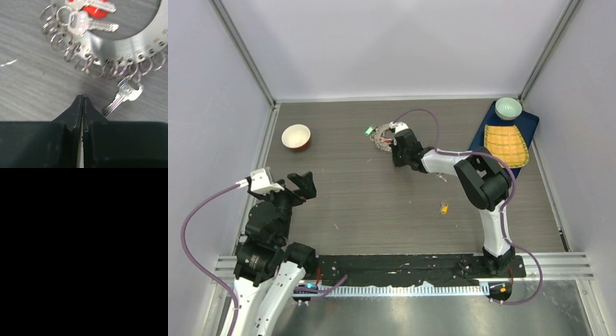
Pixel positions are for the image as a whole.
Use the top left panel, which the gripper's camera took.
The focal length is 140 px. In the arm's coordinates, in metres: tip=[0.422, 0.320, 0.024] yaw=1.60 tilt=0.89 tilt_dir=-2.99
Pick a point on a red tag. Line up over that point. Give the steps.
Red tag: at (91, 8)
Where the gripper would land: (82, 100)
Offset right in the picture ≈ 0.010 m
Offset up in the picture ≈ 0.098 m
Picture right, in the arm's axes = (cos(yaw), sin(yaw)) = (cos(1.60), sin(1.60)) = (-0.029, 1.000)
Picture up, in the arm's axes = (-sin(yaw), cos(yaw)) = (-1.000, -0.029)
Move = offset right × picture right + offset up × picture up = 0.010 × (-0.029, 1.000) + 0.098 × (-1.000, -0.029) = (-0.098, 0.007) m
Goal = tip + move = (0.422, 0.320) + (-0.098, 0.007) = (0.324, 0.327) m
Distance to move = √((-0.098)² + 0.007²) = 0.098 m
Lined up before the move (within 0.02 m)? 0.098 ≥ 0.02, so no
